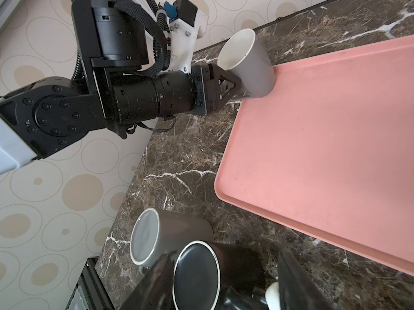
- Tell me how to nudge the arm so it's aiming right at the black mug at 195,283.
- left 3.2cm and down 15.1cm
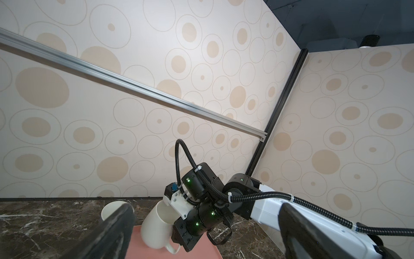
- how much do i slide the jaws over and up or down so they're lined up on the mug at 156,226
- left 12.7cm and down 30.6cm
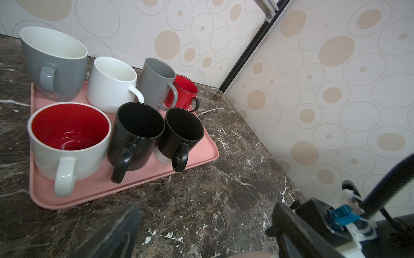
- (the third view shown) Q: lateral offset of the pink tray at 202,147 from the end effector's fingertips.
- left 0.5cm
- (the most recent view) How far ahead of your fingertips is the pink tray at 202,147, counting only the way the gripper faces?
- 30.4cm
